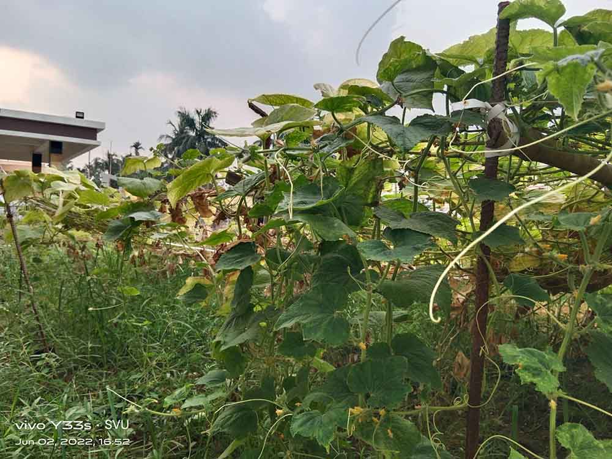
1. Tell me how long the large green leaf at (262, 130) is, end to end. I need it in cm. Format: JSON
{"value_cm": 17.0}
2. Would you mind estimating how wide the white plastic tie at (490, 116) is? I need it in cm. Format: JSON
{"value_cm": 7.0}
